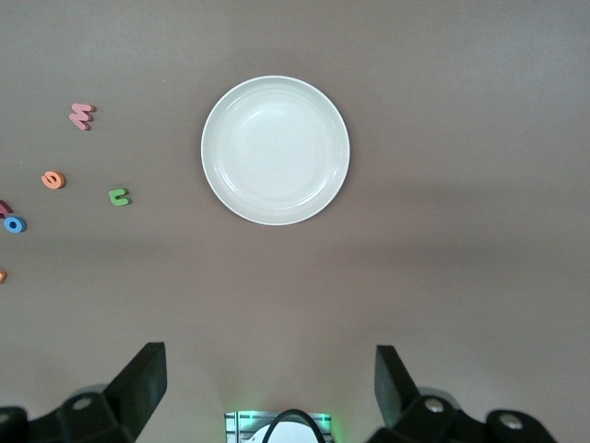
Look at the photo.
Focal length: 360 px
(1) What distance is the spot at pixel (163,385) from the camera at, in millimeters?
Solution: Roughly 149 millimeters.
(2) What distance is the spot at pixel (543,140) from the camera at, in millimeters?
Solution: Roughly 496 millimeters.
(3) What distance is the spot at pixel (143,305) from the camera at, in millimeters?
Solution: Roughly 581 millimeters.
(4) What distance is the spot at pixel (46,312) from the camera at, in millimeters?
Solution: Roughly 585 millimeters.
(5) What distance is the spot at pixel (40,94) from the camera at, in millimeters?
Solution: Roughly 474 millimeters.
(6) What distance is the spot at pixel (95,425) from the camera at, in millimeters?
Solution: Roughly 96 millimeters.
